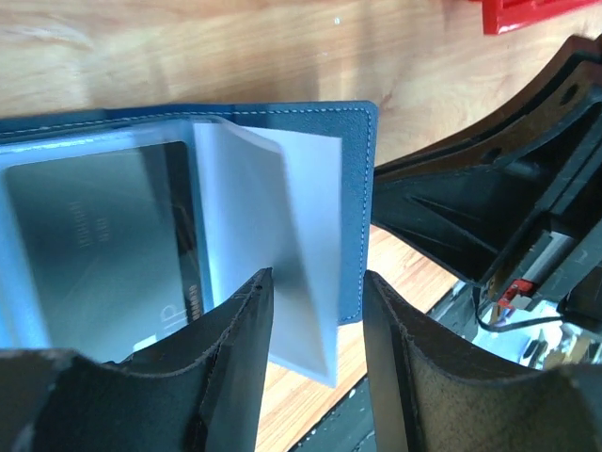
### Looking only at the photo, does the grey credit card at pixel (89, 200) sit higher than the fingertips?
Yes.

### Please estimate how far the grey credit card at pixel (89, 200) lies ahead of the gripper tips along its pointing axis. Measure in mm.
5 millimetres.

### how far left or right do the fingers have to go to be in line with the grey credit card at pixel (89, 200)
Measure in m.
0.07 metres left.

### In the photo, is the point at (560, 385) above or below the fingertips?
Below.

